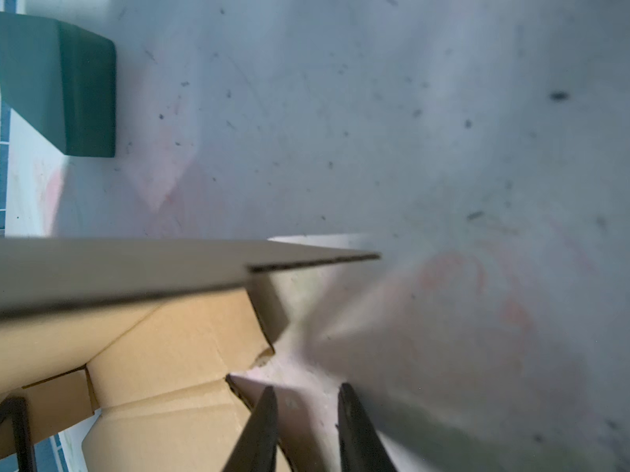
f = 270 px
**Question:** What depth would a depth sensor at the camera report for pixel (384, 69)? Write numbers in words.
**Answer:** eight centimetres

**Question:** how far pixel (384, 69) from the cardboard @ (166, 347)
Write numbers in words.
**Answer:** nineteen centimetres

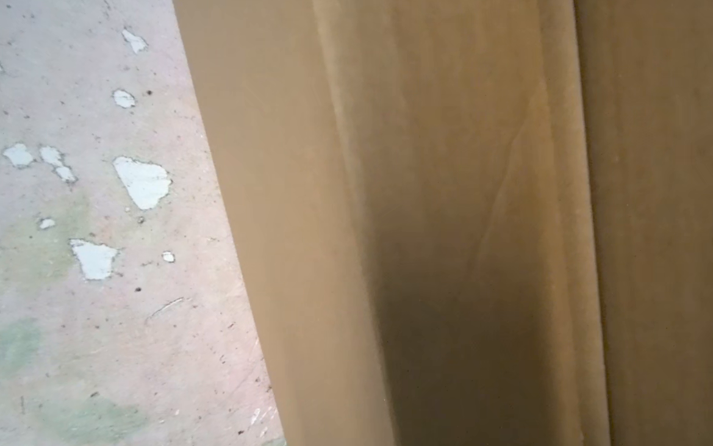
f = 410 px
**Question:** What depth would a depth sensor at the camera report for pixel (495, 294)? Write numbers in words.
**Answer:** eight centimetres

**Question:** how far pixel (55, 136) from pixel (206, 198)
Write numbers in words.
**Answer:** five centimetres

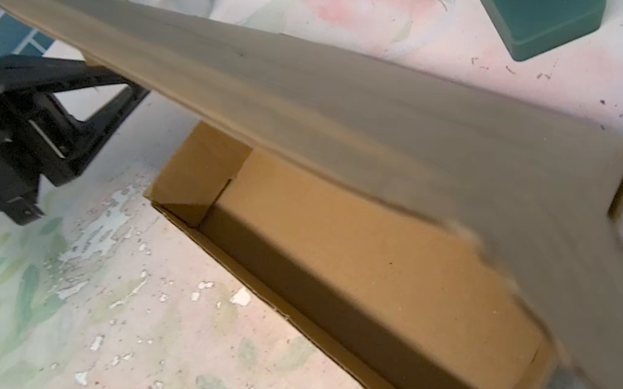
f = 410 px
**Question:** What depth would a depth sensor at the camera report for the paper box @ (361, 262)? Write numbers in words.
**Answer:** twenty-eight centimetres

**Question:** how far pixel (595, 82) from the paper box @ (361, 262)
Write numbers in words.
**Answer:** twenty centimetres

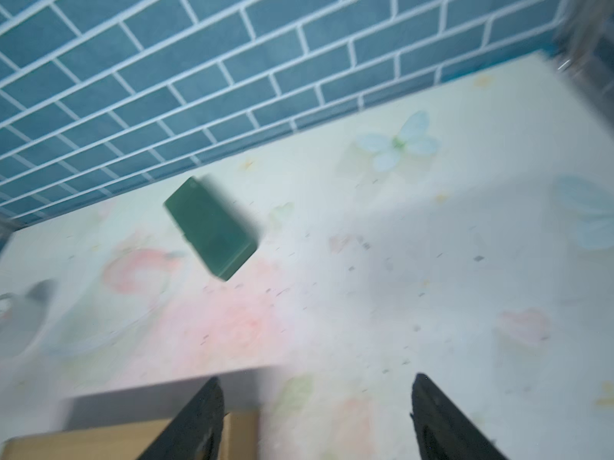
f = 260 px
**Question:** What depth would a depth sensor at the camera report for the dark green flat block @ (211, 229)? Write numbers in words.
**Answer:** thirty-eight centimetres

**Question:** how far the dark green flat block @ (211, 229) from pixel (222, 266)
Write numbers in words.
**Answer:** seven centimetres

